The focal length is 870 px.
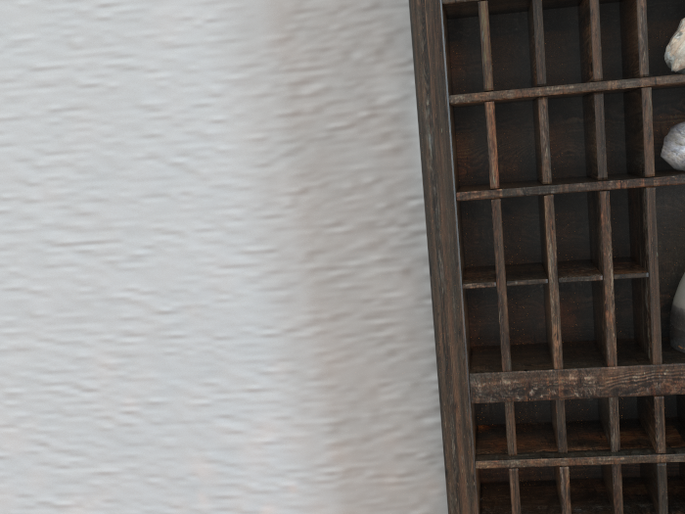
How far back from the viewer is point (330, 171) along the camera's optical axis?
465mm

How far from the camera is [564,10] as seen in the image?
1.37ft

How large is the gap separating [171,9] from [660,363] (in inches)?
12.2

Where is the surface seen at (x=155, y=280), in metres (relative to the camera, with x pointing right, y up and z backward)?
(-0.10, -0.01, -0.49)

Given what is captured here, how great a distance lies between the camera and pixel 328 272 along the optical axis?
18.5 inches

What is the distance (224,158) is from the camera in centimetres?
47

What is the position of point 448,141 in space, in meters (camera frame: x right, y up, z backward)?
(0.05, 0.05, -0.38)

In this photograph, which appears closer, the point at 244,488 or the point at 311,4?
the point at 311,4

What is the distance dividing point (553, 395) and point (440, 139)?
127 millimetres

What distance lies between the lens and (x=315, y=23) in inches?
18.1

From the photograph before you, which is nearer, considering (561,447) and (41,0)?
(561,447)

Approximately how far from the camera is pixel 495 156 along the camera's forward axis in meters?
0.38

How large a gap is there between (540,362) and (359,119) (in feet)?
0.52

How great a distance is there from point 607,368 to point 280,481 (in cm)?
20

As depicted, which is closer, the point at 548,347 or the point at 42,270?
the point at 548,347

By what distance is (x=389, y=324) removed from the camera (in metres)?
0.47

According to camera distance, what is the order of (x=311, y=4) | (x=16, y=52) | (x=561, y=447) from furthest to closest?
(x=16, y=52), (x=311, y=4), (x=561, y=447)

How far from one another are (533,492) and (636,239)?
0.14 metres

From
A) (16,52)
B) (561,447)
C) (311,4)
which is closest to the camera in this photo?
(561,447)

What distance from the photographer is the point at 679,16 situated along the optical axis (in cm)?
41

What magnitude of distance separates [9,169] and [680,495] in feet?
1.30

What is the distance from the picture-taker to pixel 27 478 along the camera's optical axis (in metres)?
0.51

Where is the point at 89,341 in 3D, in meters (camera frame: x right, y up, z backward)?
(-0.14, -0.05, -0.50)
